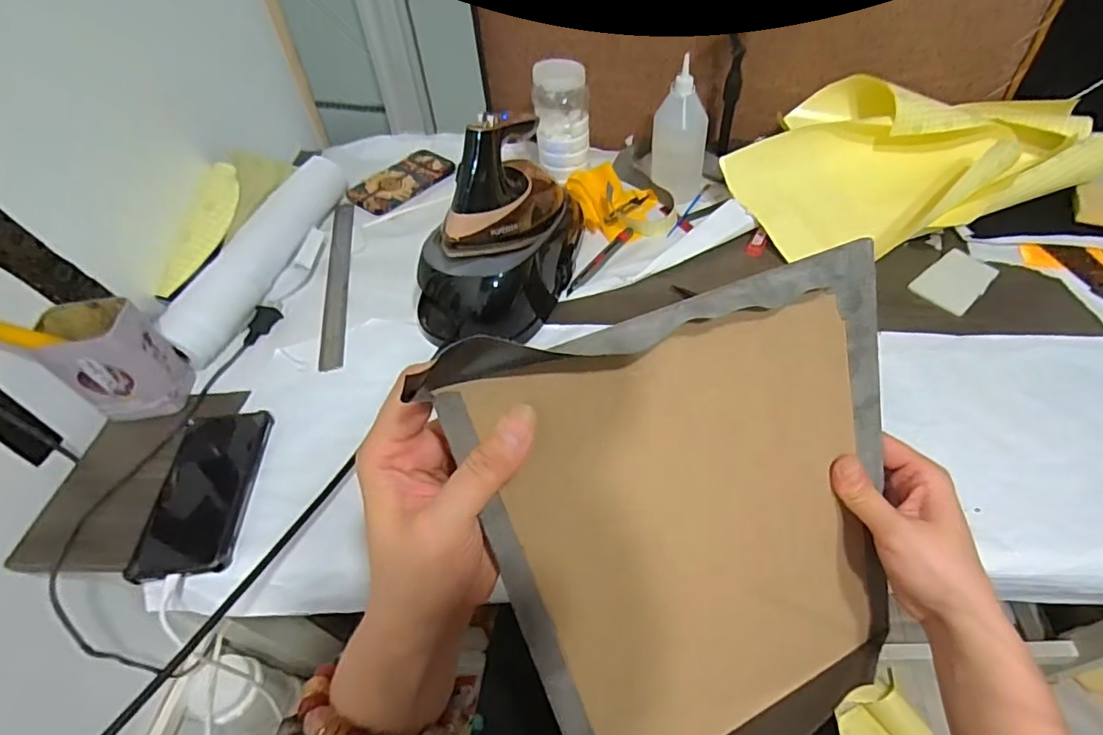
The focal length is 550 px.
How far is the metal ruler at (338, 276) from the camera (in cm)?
72.0
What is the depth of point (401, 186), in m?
0.850
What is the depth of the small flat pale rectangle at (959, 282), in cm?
72.8
